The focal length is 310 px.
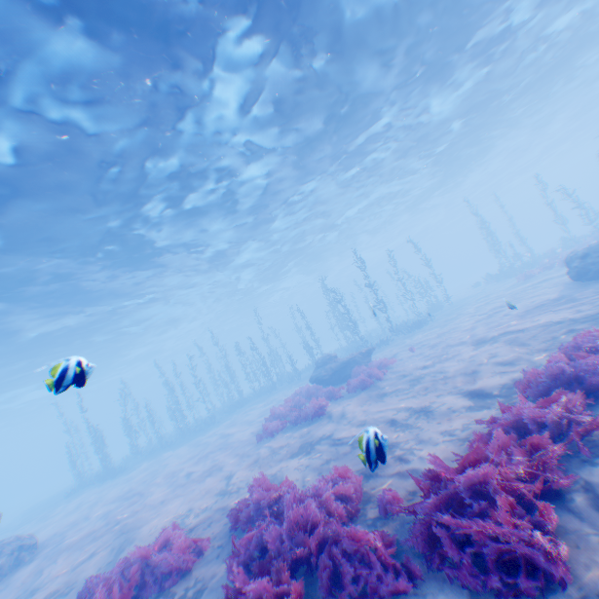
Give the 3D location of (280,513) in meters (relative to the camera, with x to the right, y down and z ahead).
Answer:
(-0.35, 3.79, 5.53)

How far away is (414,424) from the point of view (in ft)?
24.8

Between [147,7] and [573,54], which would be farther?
[573,54]

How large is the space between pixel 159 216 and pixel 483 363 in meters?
16.9

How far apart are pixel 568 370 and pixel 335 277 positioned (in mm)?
63553

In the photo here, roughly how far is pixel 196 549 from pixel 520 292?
20.0 m

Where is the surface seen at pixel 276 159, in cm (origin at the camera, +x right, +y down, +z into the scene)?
(-132, -786, 1740)

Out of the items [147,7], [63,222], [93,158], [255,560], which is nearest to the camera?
[255,560]

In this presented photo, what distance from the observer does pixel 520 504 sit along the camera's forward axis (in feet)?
11.9

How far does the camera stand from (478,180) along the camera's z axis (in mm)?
45142

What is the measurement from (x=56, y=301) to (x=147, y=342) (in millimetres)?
24853

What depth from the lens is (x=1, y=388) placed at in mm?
33206

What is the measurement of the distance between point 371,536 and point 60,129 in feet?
45.5

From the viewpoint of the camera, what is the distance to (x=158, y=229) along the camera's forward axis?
728 inches

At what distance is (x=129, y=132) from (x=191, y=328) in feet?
135

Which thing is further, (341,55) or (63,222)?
(63,222)

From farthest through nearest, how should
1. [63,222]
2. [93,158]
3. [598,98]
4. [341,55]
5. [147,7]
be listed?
[598,98]
[63,222]
[341,55]
[93,158]
[147,7]

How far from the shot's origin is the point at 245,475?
9.69 meters

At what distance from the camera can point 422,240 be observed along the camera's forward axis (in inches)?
3032

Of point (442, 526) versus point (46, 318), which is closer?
point (442, 526)

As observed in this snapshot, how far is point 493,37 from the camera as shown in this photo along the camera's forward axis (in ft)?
53.3

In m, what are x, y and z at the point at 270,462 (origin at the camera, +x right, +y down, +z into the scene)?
(-0.93, 5.14, 9.86)

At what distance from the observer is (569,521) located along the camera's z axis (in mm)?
3342
